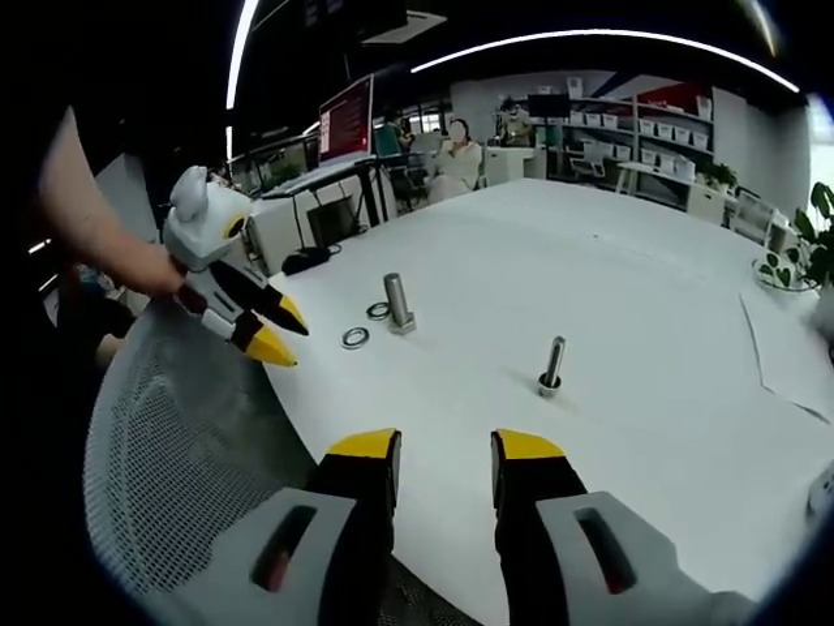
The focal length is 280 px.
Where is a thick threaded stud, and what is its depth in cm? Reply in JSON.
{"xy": [396, 300], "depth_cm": 29.8}
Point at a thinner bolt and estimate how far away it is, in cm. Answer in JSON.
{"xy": [553, 367], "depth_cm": 20.2}
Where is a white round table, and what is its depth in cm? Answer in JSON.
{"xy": [627, 287], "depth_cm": 32.9}
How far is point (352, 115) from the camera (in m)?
0.62
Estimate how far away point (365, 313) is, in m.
0.36
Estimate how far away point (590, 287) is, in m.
0.34
